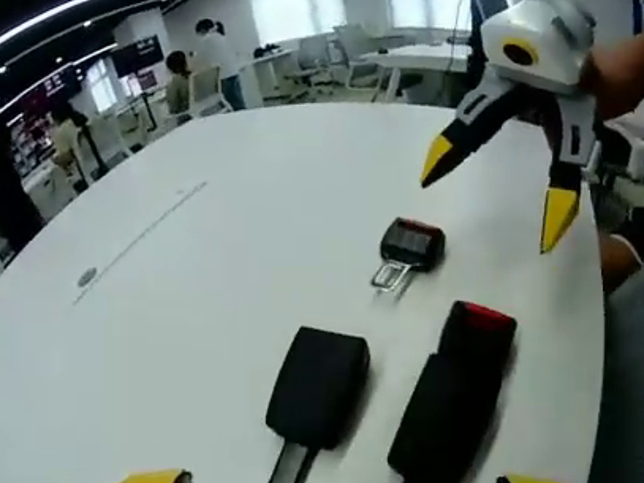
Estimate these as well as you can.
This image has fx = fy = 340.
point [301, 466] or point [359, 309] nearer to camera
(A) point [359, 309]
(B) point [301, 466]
(B)
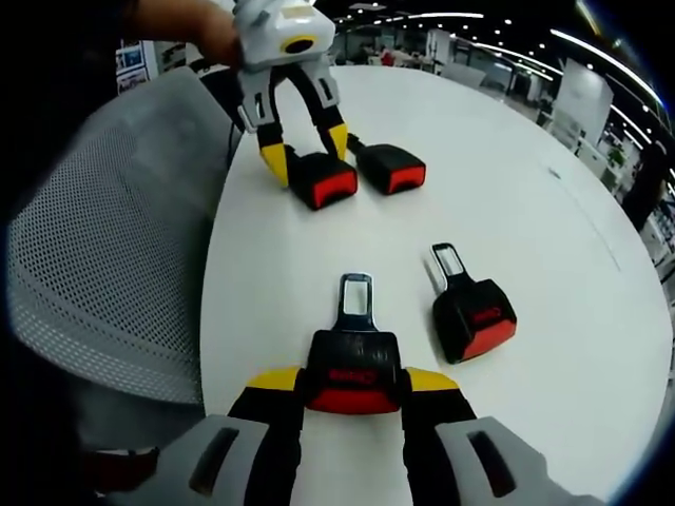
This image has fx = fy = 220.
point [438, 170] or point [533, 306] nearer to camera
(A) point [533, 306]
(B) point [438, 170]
(A)
